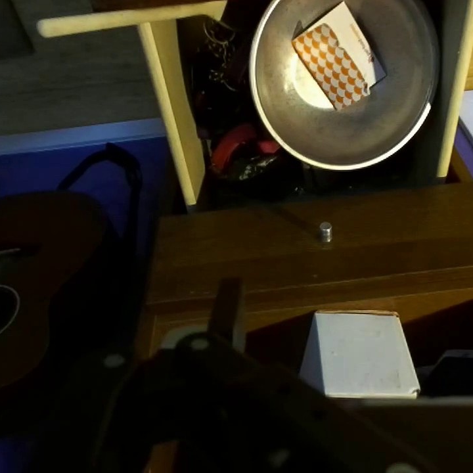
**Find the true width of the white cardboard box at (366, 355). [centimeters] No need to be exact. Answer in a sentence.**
For the white cardboard box at (366, 355), the width is 10 centimeters.

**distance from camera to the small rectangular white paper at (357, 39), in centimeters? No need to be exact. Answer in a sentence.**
From the viewpoint of this photo, the small rectangular white paper at (357, 39) is 53 centimeters away.

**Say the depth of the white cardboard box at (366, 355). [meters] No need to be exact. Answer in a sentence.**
The white cardboard box at (366, 355) appears at a camera distance of 0.42 meters.

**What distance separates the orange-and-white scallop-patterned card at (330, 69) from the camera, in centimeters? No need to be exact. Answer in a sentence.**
Along the camera's viewing axis, the orange-and-white scallop-patterned card at (330, 69) is 53 centimeters out.

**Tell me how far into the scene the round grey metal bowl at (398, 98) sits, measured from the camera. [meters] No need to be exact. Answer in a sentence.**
The estimated depth of the round grey metal bowl at (398, 98) from the camera is 0.53 meters.

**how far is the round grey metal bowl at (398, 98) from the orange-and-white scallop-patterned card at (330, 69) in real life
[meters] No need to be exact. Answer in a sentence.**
The actual distance between the orange-and-white scallop-patterned card at (330, 69) and the round grey metal bowl at (398, 98) is close to 0.08 meters.

